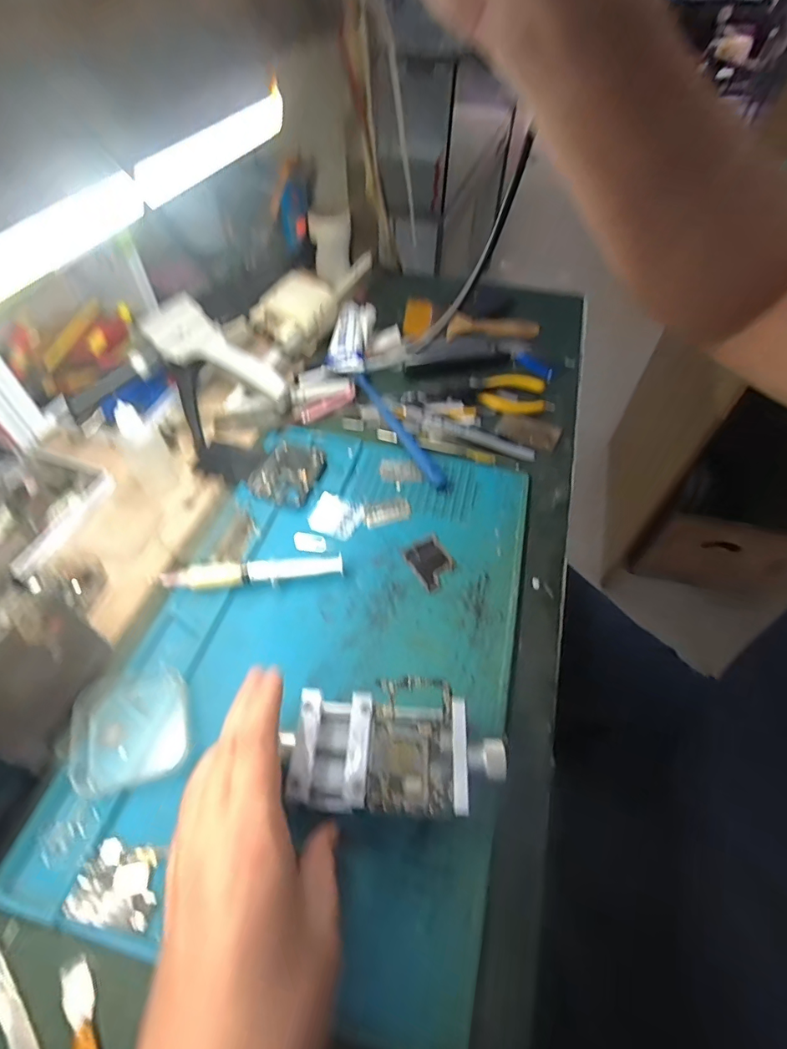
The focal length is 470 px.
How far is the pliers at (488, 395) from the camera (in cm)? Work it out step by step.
Edges: (440, 395), (546, 394)
Real size parallel to the image plane ≈ 11.1 cm
Size in pixels = √((546 - 440)² + (395 - 394)²) = 106 px
Depth = focal length · real size / size in pixels = 470 · 11.1 / 106 = 49.2 cm
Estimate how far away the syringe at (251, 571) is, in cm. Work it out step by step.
Edges: (160, 582), (343, 564)
Real size parallel to the image plane ≈ 13.7 cm
Size in pixels = √((343 - 160)² + (582 - 564)²) = 184 px
Depth = focal length · real size / size in pixels = 470 · 13.7 / 184 = 35.0 cm
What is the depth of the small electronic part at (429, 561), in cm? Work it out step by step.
Edges: (408, 547), (439, 588)
Real size parallel to the image plane ≈ 4.0 cm
Size in pixels = √((439 - 408)² + (588 - 547)²) = 51 px
Depth = focal length · real size / size in pixels = 470 · 4.0 / 51 = 36.9 cm
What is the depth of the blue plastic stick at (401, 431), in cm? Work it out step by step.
Edges: (357, 375), (446, 490)
Real size parallel to the image plane ≈ 14.1 cm
Size in pixels = √((446 - 357)² + (490 - 375)²) = 145 px
Depth = focal length · real size / size in pixels = 470 · 14.1 / 145 = 45.7 cm
